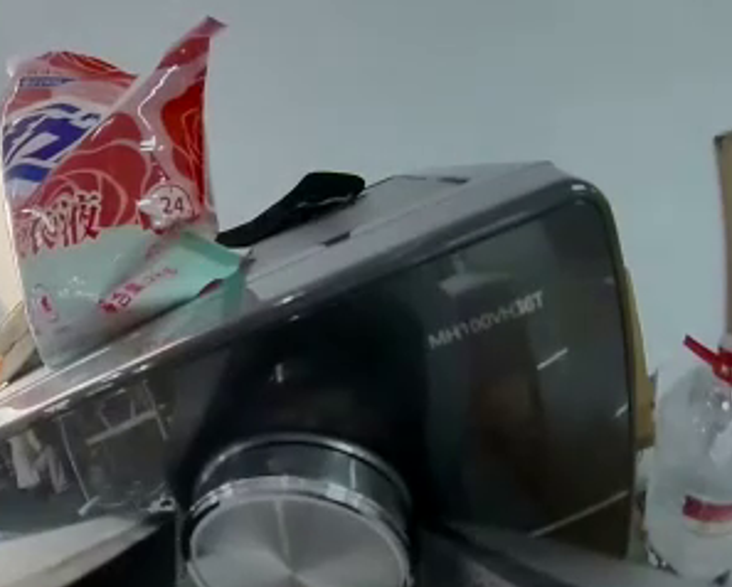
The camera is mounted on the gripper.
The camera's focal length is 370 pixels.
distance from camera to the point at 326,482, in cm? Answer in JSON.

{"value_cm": 7.2}

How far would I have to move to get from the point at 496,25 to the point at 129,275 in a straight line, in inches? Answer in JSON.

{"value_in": 34.1}

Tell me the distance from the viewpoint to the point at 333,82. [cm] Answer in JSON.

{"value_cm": 74.0}

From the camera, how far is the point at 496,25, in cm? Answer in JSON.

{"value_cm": 70.6}

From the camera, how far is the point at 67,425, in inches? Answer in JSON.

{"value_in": 3.2}

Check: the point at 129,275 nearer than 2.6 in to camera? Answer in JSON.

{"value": false}

